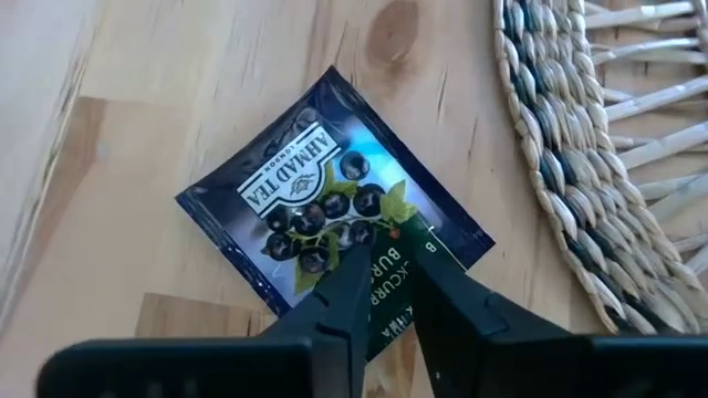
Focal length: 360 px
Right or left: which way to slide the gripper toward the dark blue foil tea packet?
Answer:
Left
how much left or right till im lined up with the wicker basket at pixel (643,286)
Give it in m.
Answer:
Right 0.063 metres
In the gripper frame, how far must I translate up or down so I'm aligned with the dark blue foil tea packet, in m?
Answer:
Up 0.024 metres
